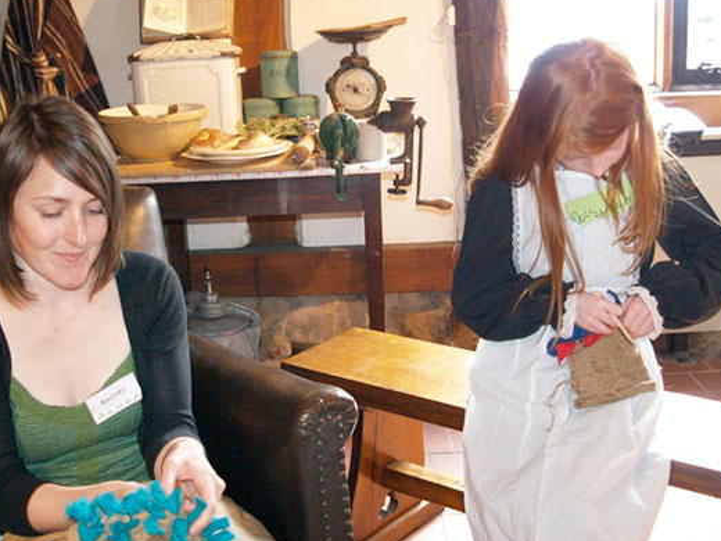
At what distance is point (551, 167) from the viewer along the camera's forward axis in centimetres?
153

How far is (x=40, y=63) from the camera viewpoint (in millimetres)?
3120

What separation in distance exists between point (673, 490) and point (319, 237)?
62.6 inches

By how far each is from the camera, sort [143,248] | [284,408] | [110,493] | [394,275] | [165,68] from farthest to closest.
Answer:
[394,275]
[165,68]
[143,248]
[284,408]
[110,493]

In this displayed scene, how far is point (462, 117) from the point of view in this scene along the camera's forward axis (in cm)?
337

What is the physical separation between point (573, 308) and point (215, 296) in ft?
4.90

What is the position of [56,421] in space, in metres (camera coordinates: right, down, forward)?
(-0.50, 0.25, 1.47)

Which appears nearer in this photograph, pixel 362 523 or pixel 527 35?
pixel 362 523

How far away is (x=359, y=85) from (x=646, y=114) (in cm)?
170

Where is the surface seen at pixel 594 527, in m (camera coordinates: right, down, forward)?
(0.40, 0.44, 1.57)

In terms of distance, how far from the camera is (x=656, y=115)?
180cm

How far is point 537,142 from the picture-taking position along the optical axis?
5.02 ft

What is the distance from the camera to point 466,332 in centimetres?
353

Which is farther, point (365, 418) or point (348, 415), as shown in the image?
point (365, 418)

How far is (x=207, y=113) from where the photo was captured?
2.98 meters

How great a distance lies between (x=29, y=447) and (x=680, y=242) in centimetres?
119

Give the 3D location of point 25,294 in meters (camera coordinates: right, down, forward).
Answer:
(-0.56, 0.04, 1.49)

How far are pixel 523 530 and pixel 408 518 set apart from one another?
80 centimetres

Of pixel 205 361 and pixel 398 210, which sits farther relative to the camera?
pixel 398 210

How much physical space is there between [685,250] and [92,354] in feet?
3.51

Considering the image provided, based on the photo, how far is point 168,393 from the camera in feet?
5.11

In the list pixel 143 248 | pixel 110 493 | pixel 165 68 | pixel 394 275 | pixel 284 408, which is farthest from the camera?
pixel 394 275

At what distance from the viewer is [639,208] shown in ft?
5.18
